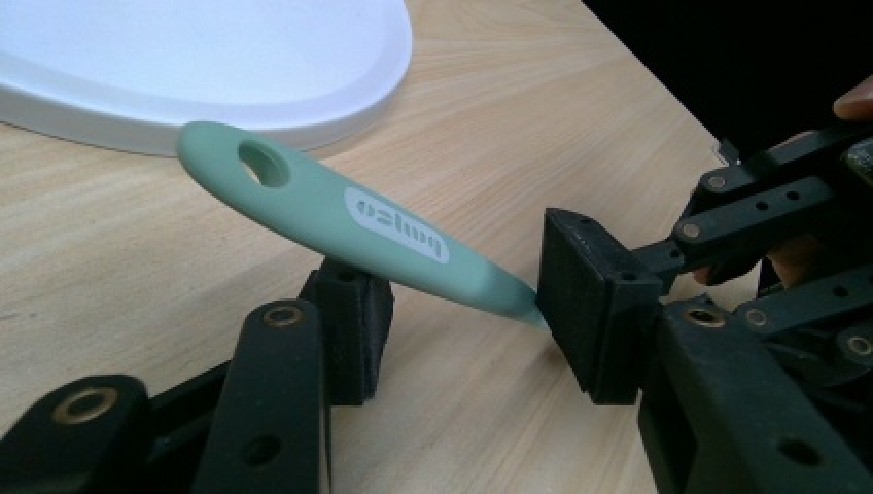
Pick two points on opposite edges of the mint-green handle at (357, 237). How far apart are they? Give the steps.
Physical size ≈ 1.3 cm
Opposite edges: (345, 262), (379, 196)
Size in the image = √((379 - 345)² + (262 - 196)²) = 74 px
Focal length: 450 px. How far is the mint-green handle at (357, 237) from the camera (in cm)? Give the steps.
Depth = focal length × physical size / size in the image = 450 × 1.3 / 74 = 7.9 cm
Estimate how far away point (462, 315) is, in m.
0.151
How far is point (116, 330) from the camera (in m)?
0.098
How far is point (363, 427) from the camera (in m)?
0.114
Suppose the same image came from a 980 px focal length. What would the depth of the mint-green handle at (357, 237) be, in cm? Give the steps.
Depth = focal length × physical size / size in the image = 980 × 1.3 / 74 = 17.2 cm
